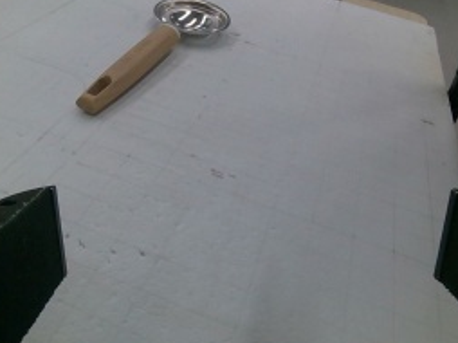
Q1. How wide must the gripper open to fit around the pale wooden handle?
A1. 2.1 centimeters

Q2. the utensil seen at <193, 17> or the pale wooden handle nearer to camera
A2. the pale wooden handle

